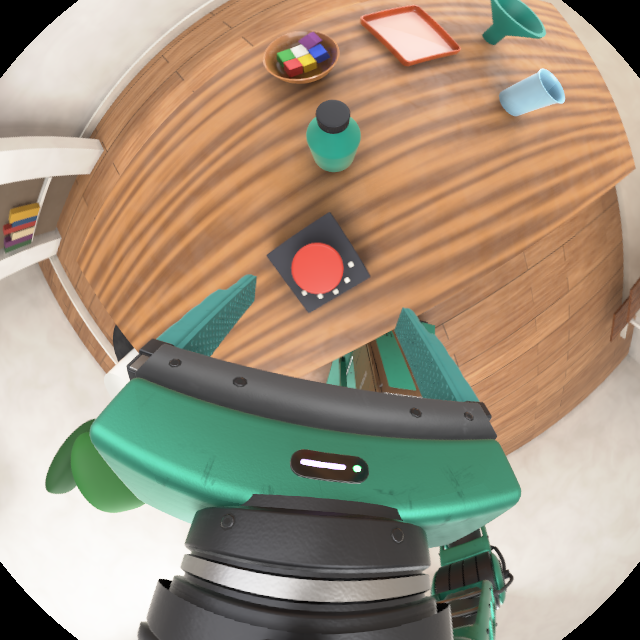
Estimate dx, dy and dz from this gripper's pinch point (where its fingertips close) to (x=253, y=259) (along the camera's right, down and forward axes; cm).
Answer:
(-12.6, -9.4, 20.5)

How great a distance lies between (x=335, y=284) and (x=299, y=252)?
7.0 centimetres

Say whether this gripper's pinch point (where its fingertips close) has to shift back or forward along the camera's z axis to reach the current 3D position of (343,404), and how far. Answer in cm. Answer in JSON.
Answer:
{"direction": "back", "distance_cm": 13.6}

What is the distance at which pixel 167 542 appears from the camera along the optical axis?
1347mm

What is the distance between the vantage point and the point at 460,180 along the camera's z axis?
324 mm

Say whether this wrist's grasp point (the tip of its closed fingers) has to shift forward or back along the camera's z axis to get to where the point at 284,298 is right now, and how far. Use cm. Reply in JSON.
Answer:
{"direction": "forward", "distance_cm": 23.5}

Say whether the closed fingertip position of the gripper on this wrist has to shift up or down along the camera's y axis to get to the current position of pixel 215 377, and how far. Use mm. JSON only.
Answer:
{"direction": "down", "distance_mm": 32}

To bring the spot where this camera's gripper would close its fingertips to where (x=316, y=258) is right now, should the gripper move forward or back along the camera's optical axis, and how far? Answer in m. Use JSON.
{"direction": "forward", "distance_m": 0.127}

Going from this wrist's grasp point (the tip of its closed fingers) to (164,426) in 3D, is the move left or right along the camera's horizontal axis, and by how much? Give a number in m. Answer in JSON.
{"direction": "left", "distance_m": 0.046}

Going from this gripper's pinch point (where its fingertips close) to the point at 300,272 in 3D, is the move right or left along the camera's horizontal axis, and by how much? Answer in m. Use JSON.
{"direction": "left", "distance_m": 0.035}

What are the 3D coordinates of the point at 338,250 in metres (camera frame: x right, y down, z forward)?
(0.028, -0.105, 0.355)

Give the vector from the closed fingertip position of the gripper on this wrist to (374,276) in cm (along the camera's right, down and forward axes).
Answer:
(8.9, -6.3, 20.7)

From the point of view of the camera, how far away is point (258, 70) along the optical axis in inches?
9.90

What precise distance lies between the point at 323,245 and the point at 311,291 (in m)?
0.071

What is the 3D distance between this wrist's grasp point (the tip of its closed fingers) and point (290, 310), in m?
0.253

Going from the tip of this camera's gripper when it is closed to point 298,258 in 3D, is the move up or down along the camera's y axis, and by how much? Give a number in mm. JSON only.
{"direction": "up", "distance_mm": 74}

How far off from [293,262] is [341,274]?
0.071 m

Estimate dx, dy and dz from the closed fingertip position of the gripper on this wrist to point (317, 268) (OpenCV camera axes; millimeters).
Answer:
(-11, -60, 133)

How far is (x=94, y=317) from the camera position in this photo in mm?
1562

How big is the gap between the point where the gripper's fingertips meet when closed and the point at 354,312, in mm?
246
